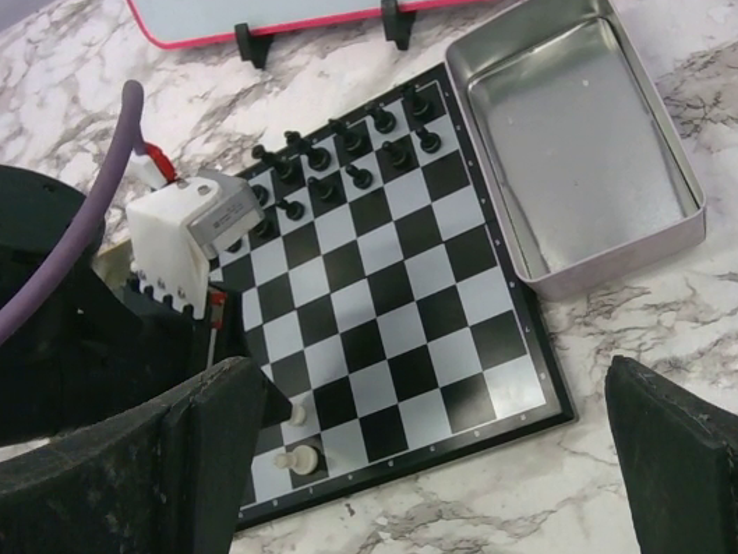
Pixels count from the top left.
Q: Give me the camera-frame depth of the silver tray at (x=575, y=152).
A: 40.1 centimeters
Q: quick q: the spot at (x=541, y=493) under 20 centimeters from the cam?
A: no
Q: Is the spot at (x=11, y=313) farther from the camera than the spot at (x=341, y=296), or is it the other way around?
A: the spot at (x=341, y=296)
